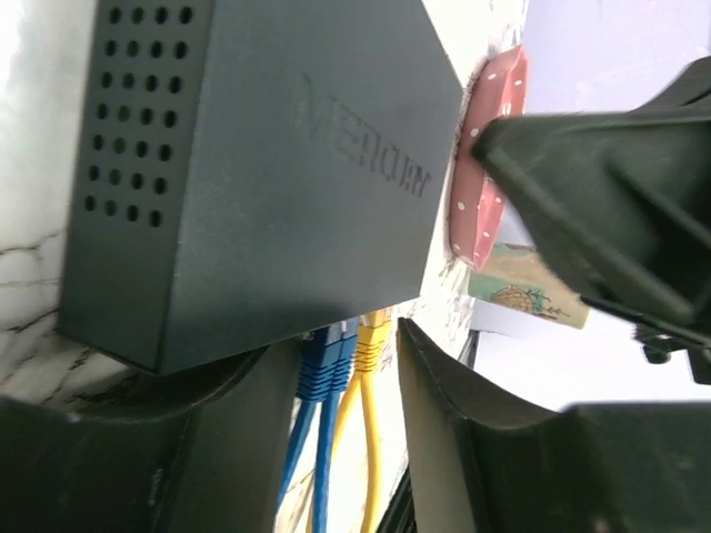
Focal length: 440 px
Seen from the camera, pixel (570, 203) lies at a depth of 11.8 cm.
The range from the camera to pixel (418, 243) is 18.4 cm.
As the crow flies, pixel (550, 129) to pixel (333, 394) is 10.9 cm.
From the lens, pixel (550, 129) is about 11.3 cm away.
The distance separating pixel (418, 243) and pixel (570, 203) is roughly 7.4 cm.
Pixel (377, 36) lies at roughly 10.7 cm from the camera.
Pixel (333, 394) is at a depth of 15.5 cm.
